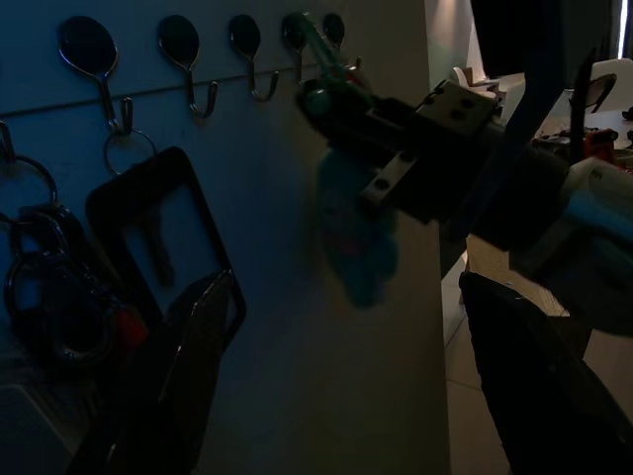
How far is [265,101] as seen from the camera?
225 millimetres

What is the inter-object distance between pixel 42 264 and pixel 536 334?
0.148 m

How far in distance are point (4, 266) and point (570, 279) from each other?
0.221 meters

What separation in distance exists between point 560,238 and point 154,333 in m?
0.165

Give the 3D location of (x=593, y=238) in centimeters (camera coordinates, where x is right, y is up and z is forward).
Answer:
(11.5, -0.1, 16.0)

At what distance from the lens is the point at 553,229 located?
0.167m

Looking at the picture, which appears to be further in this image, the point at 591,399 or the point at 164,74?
the point at 164,74

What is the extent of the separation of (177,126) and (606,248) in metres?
0.191

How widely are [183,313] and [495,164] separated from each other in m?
0.120

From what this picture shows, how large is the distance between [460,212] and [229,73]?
133 millimetres

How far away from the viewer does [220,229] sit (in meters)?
0.211

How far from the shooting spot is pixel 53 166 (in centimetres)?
13.7

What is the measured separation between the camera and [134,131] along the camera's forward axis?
161 millimetres

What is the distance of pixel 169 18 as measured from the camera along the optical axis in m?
0.167

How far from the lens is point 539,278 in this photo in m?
0.184

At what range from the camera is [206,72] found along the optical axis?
0.189m

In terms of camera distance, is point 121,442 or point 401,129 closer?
point 121,442

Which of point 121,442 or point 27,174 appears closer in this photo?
point 121,442

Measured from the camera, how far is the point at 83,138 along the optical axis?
14.4 centimetres

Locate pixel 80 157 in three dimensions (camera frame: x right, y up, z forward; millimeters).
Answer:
(-87, 29, 144)

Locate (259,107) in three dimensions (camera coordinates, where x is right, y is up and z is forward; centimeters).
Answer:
(-3.2, 7.3, 22.3)
